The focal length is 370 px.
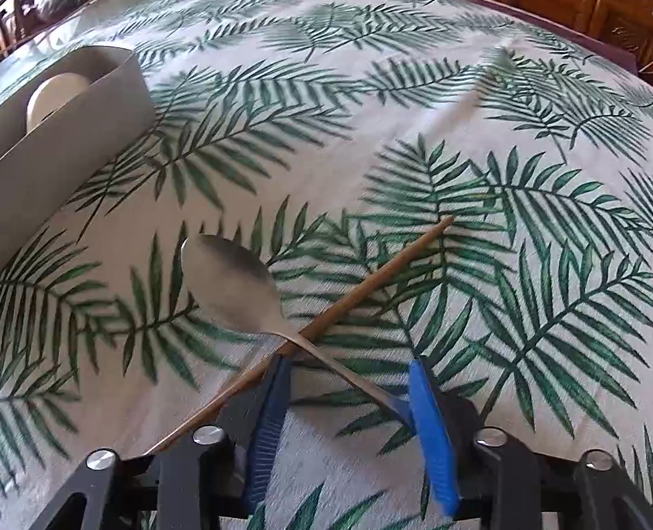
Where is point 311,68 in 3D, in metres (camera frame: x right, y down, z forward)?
(-0.013, -0.151, 0.254)

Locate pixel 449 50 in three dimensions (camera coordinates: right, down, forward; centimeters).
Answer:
(10.8, -19.5, 27.8)

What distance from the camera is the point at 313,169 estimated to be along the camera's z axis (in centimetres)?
18.6

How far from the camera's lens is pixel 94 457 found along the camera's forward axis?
0.064m

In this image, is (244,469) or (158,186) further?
(158,186)

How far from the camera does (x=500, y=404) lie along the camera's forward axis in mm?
117

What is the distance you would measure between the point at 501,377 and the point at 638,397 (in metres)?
0.074

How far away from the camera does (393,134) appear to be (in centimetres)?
20.2

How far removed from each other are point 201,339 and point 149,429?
42 millimetres

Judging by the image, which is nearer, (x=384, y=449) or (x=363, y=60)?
(x=384, y=449)

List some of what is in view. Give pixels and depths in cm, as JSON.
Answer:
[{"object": "metal spoon", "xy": [232, 279], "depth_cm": 13.0}, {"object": "counter", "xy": [561, 124], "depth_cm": 21.7}, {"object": "wooden chopstick", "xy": [382, 273], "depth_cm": 14.9}]

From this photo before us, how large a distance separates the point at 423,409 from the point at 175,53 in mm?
367

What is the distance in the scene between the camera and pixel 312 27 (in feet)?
1.019

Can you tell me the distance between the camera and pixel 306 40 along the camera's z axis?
28.8cm

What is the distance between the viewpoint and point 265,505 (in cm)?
10.2

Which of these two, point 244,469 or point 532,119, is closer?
point 244,469

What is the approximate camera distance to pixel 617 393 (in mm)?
113

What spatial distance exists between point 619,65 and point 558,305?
891 mm
